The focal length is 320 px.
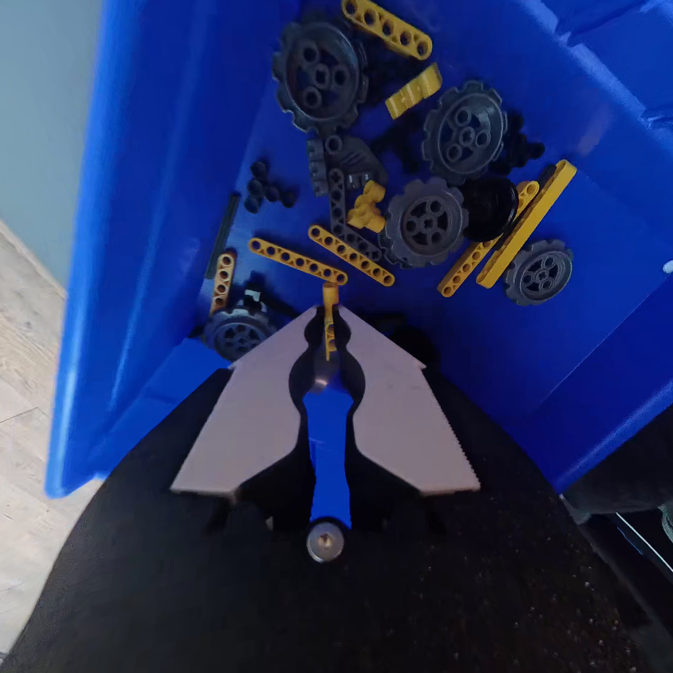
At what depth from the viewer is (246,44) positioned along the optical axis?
102mm

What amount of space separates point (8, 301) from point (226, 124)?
1078mm

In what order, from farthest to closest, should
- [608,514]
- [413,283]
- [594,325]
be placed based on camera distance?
[608,514]
[594,325]
[413,283]

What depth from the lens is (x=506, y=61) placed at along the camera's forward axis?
122mm

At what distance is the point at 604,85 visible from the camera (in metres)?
0.110

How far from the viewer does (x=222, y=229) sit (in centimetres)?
15.9

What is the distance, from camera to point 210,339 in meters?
0.167

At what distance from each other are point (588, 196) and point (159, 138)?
0.687 feet

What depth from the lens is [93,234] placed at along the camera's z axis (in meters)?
0.071

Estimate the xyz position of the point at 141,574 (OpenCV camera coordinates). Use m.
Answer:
(-0.031, 0.038, 0.049)

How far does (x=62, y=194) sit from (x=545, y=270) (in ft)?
0.837

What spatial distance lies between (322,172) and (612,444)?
24.2 centimetres

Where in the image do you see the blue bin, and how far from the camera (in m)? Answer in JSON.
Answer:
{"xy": [153, 169], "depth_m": 0.081}

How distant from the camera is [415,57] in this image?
13.3 cm

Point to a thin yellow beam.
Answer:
(329, 324)

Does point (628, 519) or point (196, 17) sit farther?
point (628, 519)

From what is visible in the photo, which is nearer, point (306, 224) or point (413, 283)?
point (306, 224)

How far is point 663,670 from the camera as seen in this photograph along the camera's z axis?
0.837 ft

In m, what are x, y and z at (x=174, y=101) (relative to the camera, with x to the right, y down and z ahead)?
(-0.040, -0.057, 0.078)
